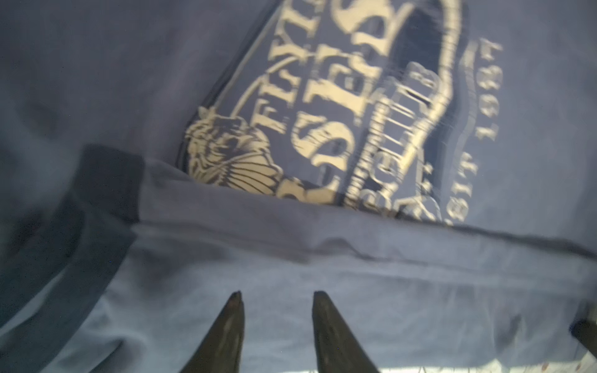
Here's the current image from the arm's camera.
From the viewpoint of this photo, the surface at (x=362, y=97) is 0.12 metres away.
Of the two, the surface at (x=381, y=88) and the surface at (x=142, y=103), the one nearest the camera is the surface at (x=142, y=103).
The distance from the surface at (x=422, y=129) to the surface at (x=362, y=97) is 0.05 metres.
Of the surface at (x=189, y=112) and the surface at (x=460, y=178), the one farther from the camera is the surface at (x=460, y=178).
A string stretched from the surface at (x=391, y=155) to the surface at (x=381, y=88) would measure 0.04 metres.
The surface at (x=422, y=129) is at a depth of 0.13 metres.
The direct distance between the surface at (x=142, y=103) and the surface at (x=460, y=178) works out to 0.20 metres.
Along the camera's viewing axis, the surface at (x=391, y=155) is 0.13 metres out.
